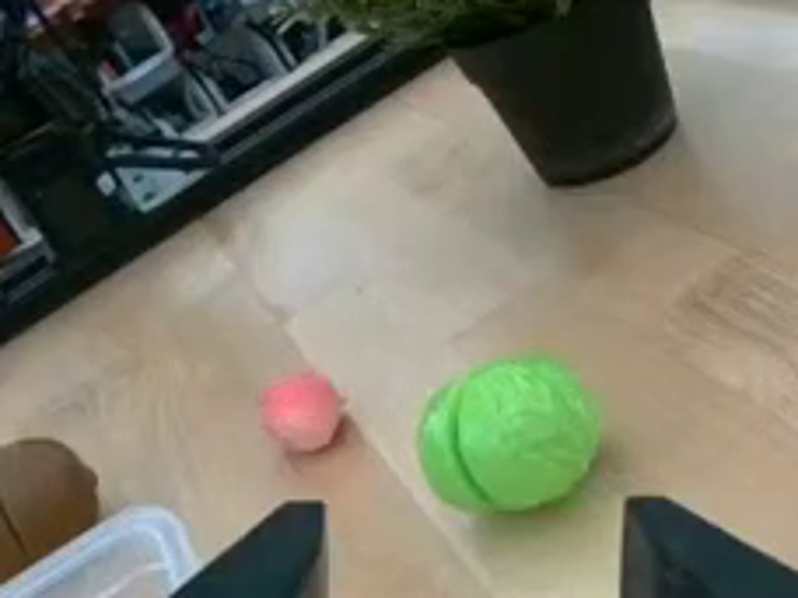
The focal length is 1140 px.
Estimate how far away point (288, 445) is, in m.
0.420
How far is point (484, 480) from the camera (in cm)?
31.6
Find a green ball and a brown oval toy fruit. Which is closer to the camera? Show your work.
Green ball: pixel (509, 428), depth ≈ 31.3 cm
Brown oval toy fruit: pixel (12, 505), depth ≈ 42.6 cm
Compare the depths: 31.3 < 42.6
Closer: green ball
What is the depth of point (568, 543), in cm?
31.5
